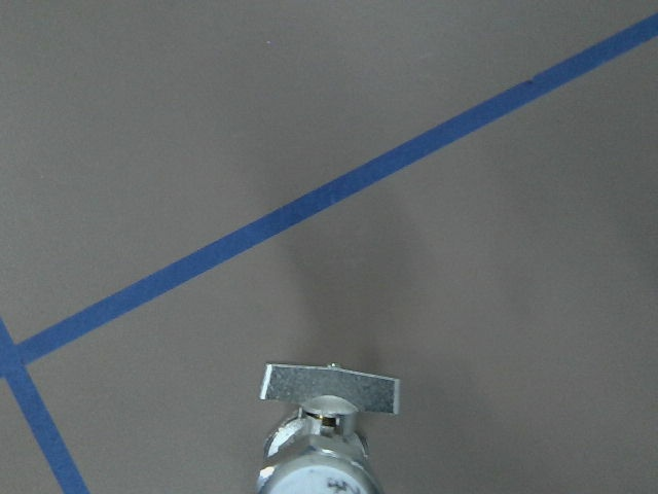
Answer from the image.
[request] Depth reading at the point at x=453, y=394 in cm?
[reply] Depth: 21.9 centimeters.
[request] Quick one: depth of the point at x=480, y=232 in cm?
[reply] I'd say 22.2 centimeters.
[request] Give me the depth of the point at x=179, y=414. Give it in cm.
[reply] 21.3 centimeters.
[request] What's the distance to the point at x=161, y=269 from the camera position in cm?
[reply] Roughly 21.5 centimeters from the viewpoint.
[request] Let me check the distance from the point at x=480, y=232 to the point at x=541, y=21. Give it in cm.
[reply] Roughly 10.5 centimeters.
[request] How far off is the point at x=453, y=394 from the point at x=45, y=42 in cm?
[reply] 24.6 centimeters or so.
[request] Camera-to-point at x=316, y=103 range in cm?
[reply] Estimated at 22.0 centimeters.
[request] distance camera the point at x=45, y=42
Give it in cm.
[reply] 21.5 centimeters from the camera.
